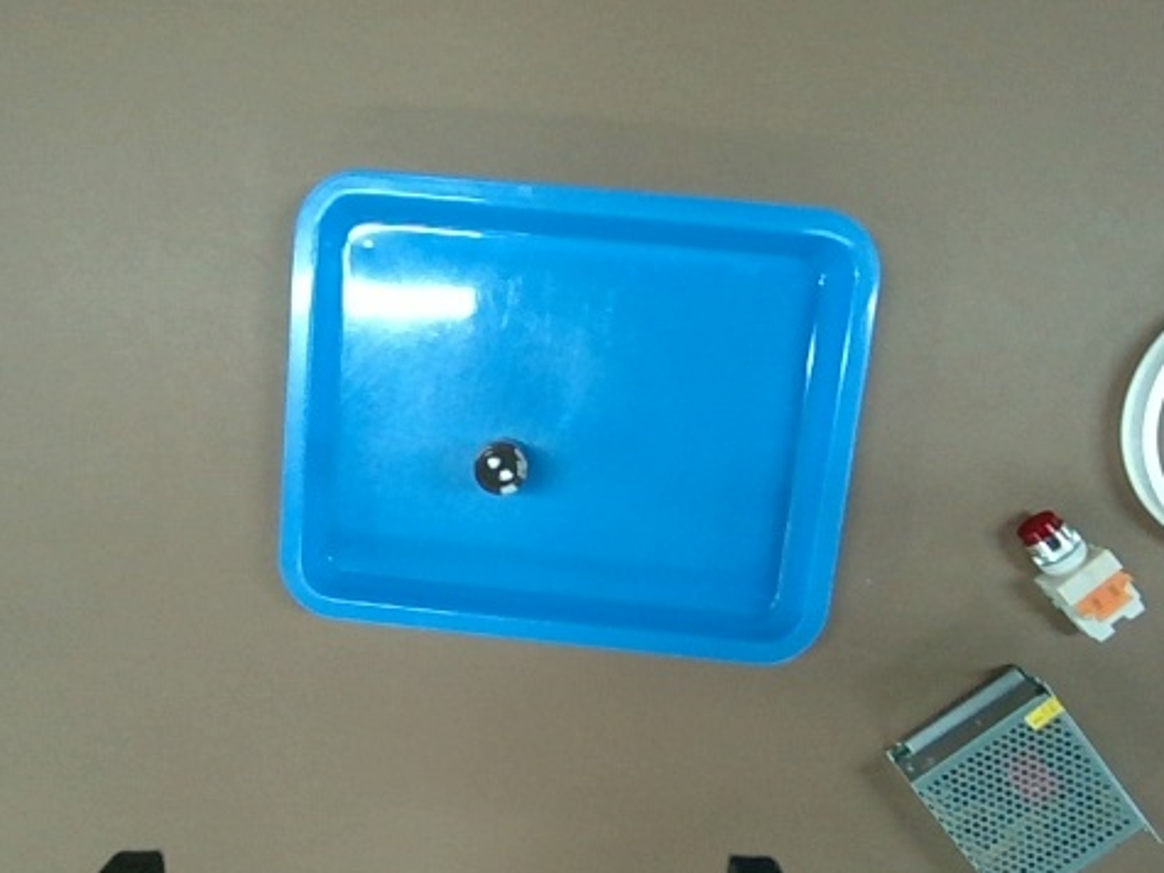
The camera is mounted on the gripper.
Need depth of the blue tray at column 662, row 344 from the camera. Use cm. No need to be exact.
57 centimeters.

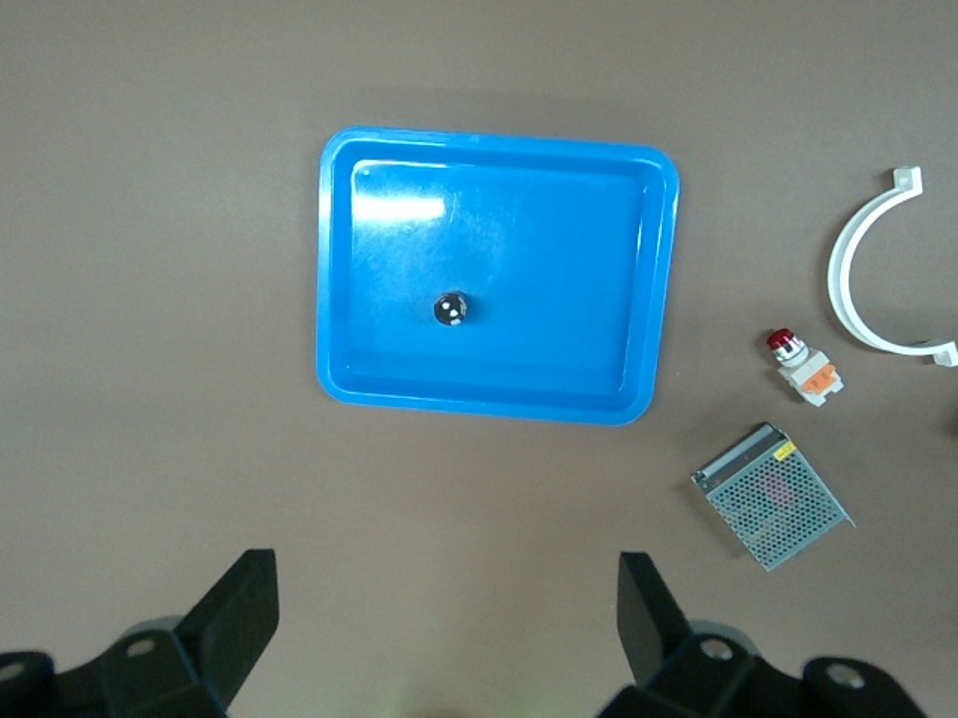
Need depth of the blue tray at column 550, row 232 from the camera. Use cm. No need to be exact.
57 centimeters.

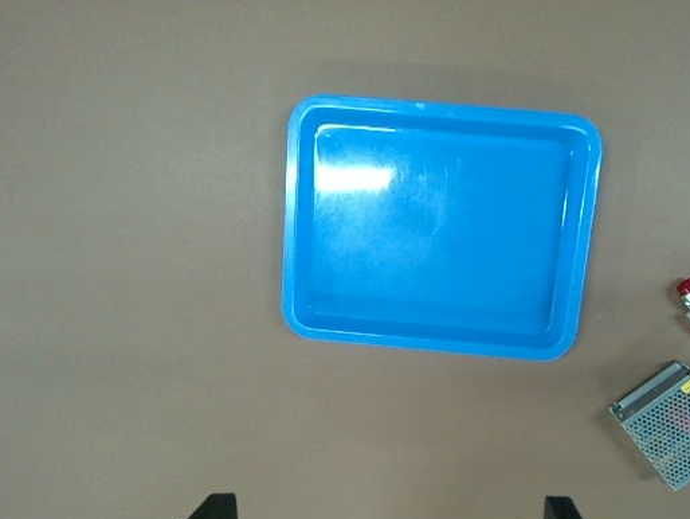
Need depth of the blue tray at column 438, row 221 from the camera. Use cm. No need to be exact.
59 centimeters.

